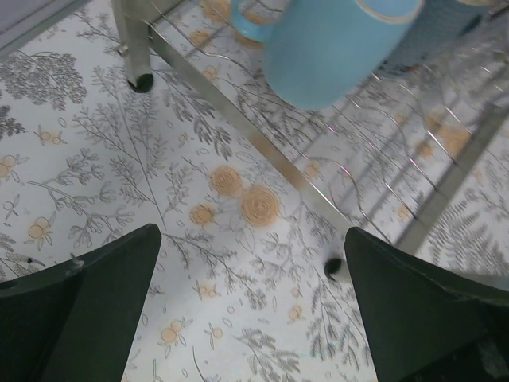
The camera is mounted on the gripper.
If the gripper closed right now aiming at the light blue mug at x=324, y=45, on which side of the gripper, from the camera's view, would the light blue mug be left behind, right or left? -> right
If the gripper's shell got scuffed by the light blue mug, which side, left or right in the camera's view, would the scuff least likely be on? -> left
